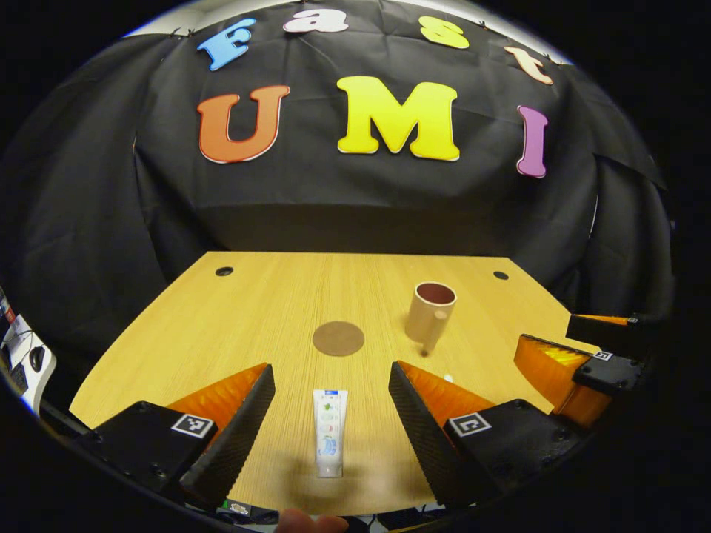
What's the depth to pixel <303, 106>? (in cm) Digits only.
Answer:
51.6
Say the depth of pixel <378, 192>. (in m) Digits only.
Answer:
0.624
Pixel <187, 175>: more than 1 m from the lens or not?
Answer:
No.
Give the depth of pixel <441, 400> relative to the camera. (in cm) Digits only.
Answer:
9.3
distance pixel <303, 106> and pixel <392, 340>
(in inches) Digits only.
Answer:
28.1
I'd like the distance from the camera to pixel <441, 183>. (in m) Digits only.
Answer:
0.604
